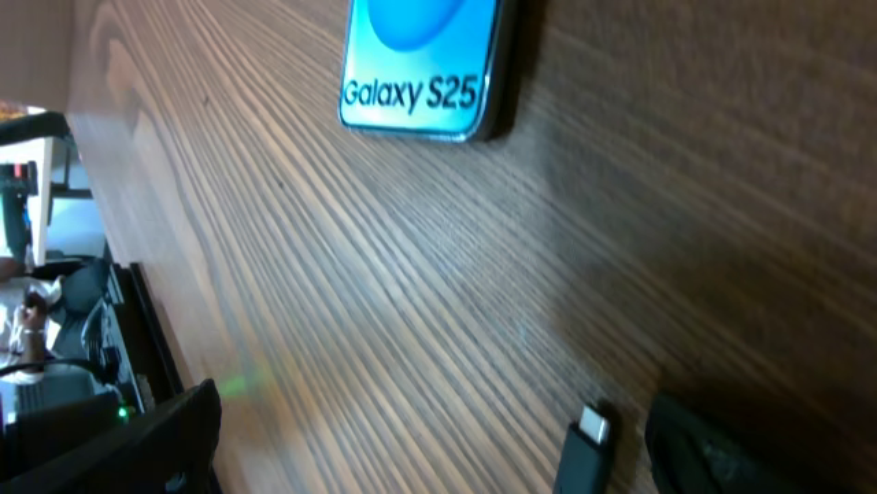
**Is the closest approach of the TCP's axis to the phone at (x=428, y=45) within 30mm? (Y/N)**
N

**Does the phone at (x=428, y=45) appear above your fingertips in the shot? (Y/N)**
Y

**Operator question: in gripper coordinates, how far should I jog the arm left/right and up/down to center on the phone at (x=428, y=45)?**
left: 2mm, then up: 70mm

